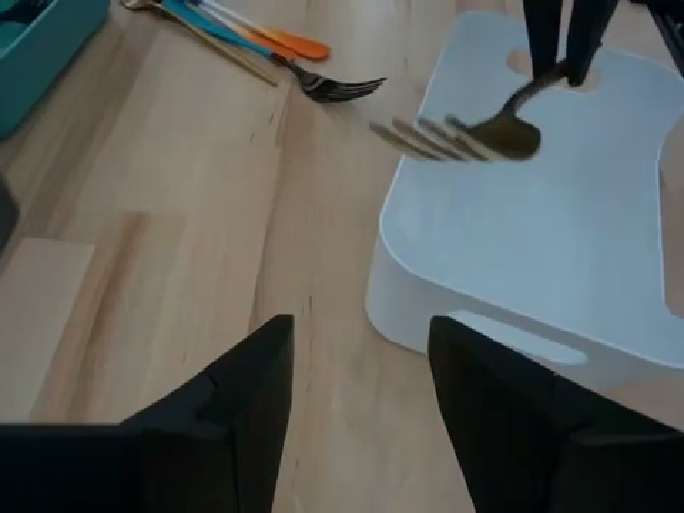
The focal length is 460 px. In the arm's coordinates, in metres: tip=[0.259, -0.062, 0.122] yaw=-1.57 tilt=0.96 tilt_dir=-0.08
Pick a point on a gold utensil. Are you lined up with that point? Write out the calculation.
Gold utensil: at (204, 36)
Spot straight below the gripper: (314, 460)
Offset right in the image ≈ -0.095 m
Offset up in the image ≈ 0.301 m
Image right, in the arm's axes = (cos(yaw), sin(yaw)) = (cos(-1.57), sin(-1.57)) = (0.001, -1.000)
Image up, in the arm's axes = (-sin(yaw), cos(yaw)) = (1.000, 0.001)
Move = offset right × image right + offset up × image up = -0.095 × (0.001, -1.000) + 0.301 × (1.000, 0.001) = (0.301, 0.095) m
Target = tip + move = (0.259, -0.062) + (0.301, 0.095) = (0.560, 0.033) m
Length of the move = √(0.301² + 0.095²) = 0.316 m
Lined up (within 0.02 m)? 0.316 ≥ 0.02, so no
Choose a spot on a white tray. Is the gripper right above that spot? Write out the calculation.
White tray: at (517, 250)
Spot straight below the gripper: (314, 460)
Offset right in the image ≈ 0.126 m
Offset up in the image ≈ 0.126 m
Image right, in the arm's axes = (cos(yaw), sin(yaw)) = (cos(-1.57), sin(-1.57)) = (0.001, -1.000)
Image up, in the arm's axes = (-sin(yaw), cos(yaw)) = (1.000, 0.001)
Move = offset right × image right + offset up × image up = 0.126 × (0.001, -1.000) + 0.126 × (1.000, 0.001) = (0.126, -0.126) m
Target = tip + move = (0.259, -0.062) + (0.126, -0.126) = (0.385, -0.188) m
Length of the move = √(0.126² + (-0.126)²) = 0.178 m
Lined up (within 0.02 m)? 0.178 ≥ 0.02, so no
